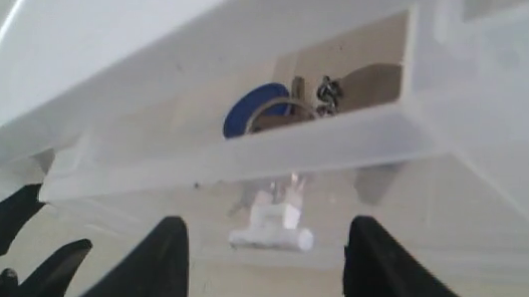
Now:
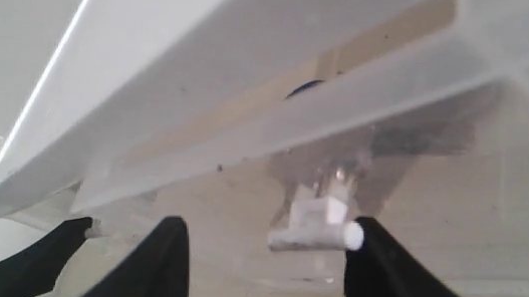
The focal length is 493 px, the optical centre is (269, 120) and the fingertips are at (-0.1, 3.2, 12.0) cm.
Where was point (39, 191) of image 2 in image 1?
[1, 157]
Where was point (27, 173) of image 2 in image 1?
out of view
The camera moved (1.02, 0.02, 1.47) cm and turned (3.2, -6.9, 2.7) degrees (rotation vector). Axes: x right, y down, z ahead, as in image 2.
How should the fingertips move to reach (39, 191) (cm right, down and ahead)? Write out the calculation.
Match in image 1: (1, 157)
Lens distortion: small
Without the rotation = (1, 157) rotated by (-3.2, 6.9, -2.7) degrees = (75, 193)
Disparity in x = 75 - 39 = 36 px
Pixels from centre = 75 - 269 = -194 px
Depth = (focal length * move right - pixels from centre * move ahead) / disparity = (493 * 1.02 - (-194) * 1.47) / 36 = (502.86 - (-285.18)) / 36 = 788.04 / 36 = 21.9 cm
Right of the camera = (x - centre x) * depth / focal length = (39 - 269) * 21.9 / 493 = -10.2 cm
Down from the camera = (y - centre y) * depth / focal length = (191 - 120) * 21.9 / 493 = 3.2 cm
From the fingertips = (right, down, depth) - fingertips = (-10.2, 3.2, 21.9) - (-0.1, 3.2, 12.0) = (-10.1, 0.0, 9.9) cm
Between the fingers? no
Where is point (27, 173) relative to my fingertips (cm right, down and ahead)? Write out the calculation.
Match in image 1: out of view, so can't triangulate
Depth ~ 19.4 cm
Right of the camera = (x - centre x) * depth / focal length = (27 - 269) * 19.4 / 493 = -9.5 cm
Down from the camera = (y - centre y) * depth / focal length = (173 - 120) * 19.4 / 493 = 2.1 cm
From the fingertips = (right, down, depth) - fingertips = (-9.5, 2.1, 19.4) - (-0.1, 3.2, 12.0) = (-9.4, -1.1, 7.4) cm
Between the fingers? no
